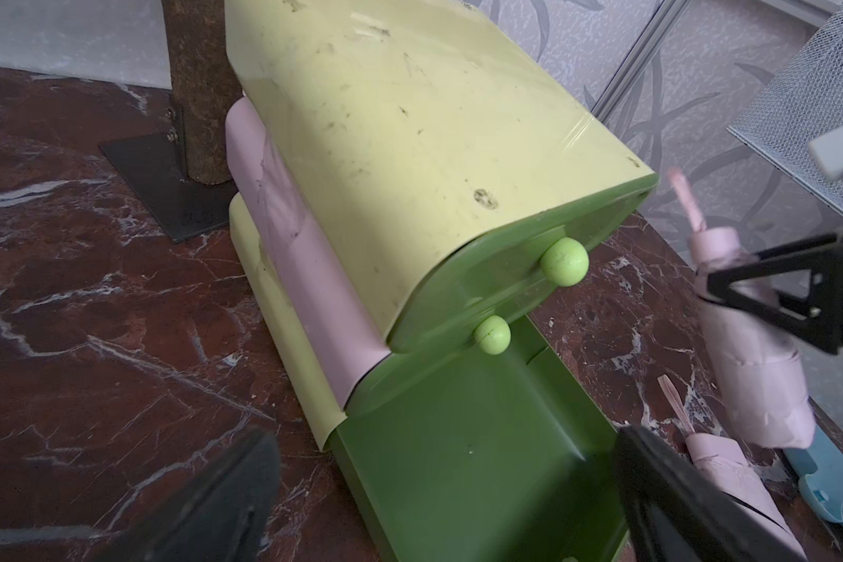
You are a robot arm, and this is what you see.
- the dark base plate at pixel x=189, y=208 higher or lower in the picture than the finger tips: higher
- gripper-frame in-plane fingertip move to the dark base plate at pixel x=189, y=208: left: 24.3 cm, down: 3.5 cm
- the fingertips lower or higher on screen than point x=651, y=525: higher
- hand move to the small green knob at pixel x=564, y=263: right: 6.0 cm, up: 0.1 cm, forward: 9.2 cm
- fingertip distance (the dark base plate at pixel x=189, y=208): 35.3 cm
